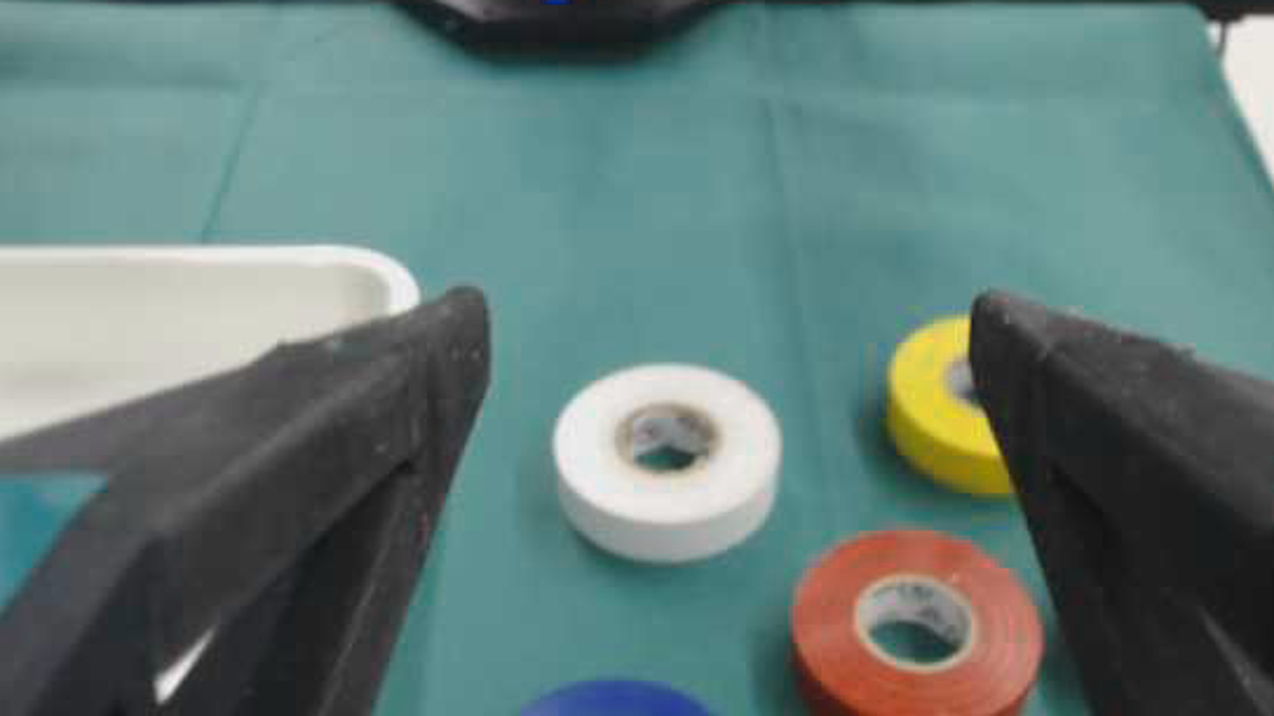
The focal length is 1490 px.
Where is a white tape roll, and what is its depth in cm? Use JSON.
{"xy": [665, 449], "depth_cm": 52.9}
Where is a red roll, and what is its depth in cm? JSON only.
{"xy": [899, 707], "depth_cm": 42.3}
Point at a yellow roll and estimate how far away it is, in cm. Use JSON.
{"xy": [942, 433], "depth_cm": 51.6}
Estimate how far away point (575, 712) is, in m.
0.419
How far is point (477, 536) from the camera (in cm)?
49.2
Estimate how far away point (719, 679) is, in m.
0.452
